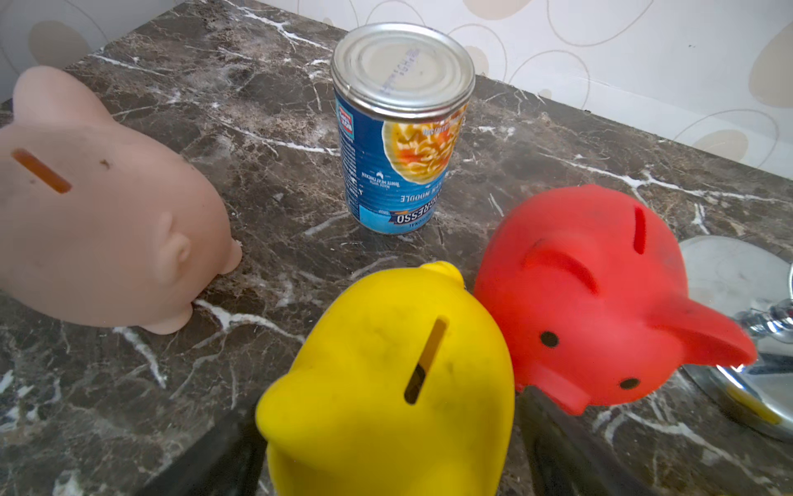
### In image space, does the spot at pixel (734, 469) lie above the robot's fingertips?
No

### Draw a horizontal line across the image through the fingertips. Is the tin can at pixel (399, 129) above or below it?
Above

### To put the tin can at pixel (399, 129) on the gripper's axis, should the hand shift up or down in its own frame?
Up

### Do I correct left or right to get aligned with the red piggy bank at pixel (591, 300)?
Right

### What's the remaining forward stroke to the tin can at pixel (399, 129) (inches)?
3.9 in

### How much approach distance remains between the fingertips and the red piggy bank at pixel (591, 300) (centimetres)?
3.2 cm

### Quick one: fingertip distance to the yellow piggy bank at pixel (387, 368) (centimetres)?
1.3 cm

